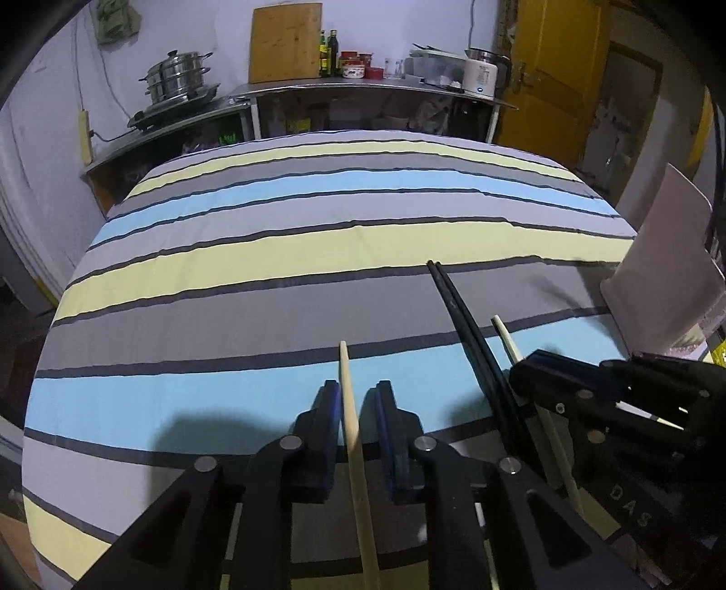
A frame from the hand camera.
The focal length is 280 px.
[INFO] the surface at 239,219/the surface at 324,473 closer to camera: the surface at 324,473
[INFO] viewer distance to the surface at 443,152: 31.7 centimeters
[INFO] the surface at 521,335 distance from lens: 14.8 centimeters
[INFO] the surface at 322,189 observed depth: 23.4 centimeters
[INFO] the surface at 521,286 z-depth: 17.2 centimeters
